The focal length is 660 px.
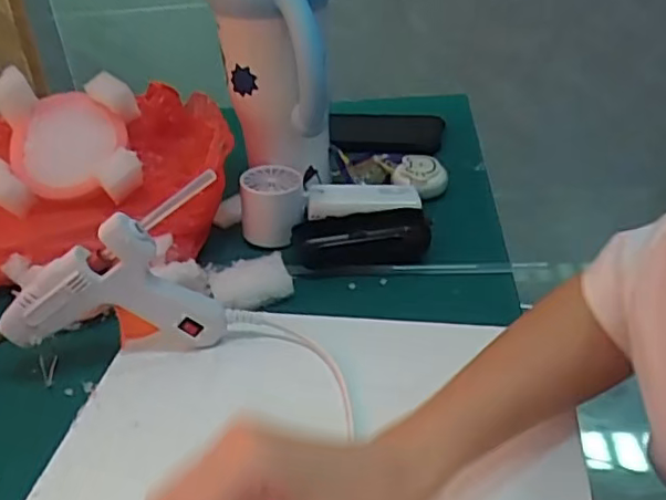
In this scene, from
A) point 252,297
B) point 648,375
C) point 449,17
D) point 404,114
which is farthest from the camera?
point 449,17

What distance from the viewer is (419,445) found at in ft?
0.951

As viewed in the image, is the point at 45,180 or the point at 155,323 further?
the point at 45,180

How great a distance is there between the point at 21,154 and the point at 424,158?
0.353 m

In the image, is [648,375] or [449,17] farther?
[449,17]

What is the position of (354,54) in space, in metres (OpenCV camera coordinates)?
(0.035, -0.324, 1.102)

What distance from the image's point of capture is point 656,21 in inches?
47.10

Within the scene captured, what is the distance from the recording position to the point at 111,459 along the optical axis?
38.1cm

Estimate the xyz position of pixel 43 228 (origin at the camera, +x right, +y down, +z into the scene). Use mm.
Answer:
(-231, -17, 516)

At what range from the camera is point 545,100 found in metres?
1.213

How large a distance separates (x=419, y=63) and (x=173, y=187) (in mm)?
690

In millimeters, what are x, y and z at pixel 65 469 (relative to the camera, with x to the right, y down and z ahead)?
(-155, 127, 376)

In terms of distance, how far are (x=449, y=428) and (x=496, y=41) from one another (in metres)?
0.963

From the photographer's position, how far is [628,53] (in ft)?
3.948

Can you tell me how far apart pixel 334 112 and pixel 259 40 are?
0.919 ft

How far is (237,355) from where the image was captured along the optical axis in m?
0.447

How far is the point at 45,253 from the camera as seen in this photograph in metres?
0.507

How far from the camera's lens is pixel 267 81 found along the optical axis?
1.712 feet

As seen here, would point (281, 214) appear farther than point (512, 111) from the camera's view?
No

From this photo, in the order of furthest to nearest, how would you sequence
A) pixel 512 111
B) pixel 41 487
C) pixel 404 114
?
pixel 512 111
pixel 404 114
pixel 41 487

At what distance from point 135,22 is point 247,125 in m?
0.691

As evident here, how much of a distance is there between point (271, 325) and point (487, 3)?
83.5 centimetres

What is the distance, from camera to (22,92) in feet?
1.724
